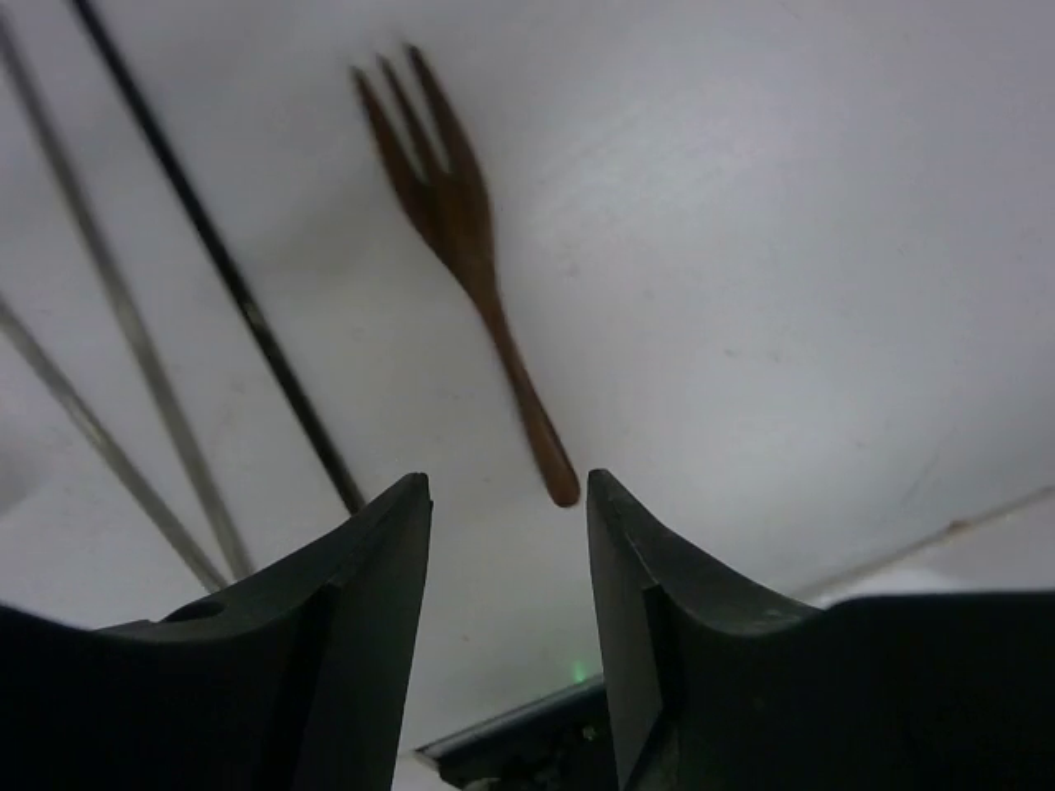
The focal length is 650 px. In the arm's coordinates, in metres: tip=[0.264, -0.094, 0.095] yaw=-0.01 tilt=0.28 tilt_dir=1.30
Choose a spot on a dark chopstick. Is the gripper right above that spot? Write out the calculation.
Dark chopstick: at (96, 32)
Going straight down, the gripper lands at: (497, 339)
Gap right in the image ≈ -0.088 m
Gap up in the image ≈ 0.087 m
Image right, in the arm's axes = (cos(yaw), sin(yaw)) = (cos(-0.01), sin(-0.01)) = (1.000, -0.010)
Image up, in the arm's axes = (-sin(yaw), cos(yaw)) = (0.010, 1.000)
Move = gap right × image right + gap up × image up = -0.088 × (1.000, -0.010) + 0.087 × (0.010, 1.000) = (-0.087, 0.088) m
Goal = tip + move = (0.264, -0.094) + (-0.087, 0.088) = (0.177, -0.006) m
Distance to move = √((-0.087)² + 0.088²) = 0.124 m
Lined up (within 0.02 m)? 0.124 ≥ 0.02, so no
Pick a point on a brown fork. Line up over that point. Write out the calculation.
Brown fork: at (445, 201)
Going straight down, the gripper lands at: (497, 339)
Gap right in the image ≈ -0.011 m
Gap up in the image ≈ 0.045 m
Image right, in the arm's axes = (cos(yaw), sin(yaw)) = (cos(-0.01), sin(-0.01)) = (1.000, -0.010)
Image up, in the arm's axes = (-sin(yaw), cos(yaw)) = (0.010, 1.000)
Move = gap right × image right + gap up × image up = -0.011 × (1.000, -0.010) + 0.045 × (0.010, 1.000) = (-0.011, 0.045) m
Goal = tip + move = (0.264, -0.094) + (-0.011, 0.045) = (0.253, -0.049) m
Distance to move = √((-0.011)² + 0.045²) = 0.046 m
Lined up already (within 0.02 m)? 0.046 ≥ 0.02, so no
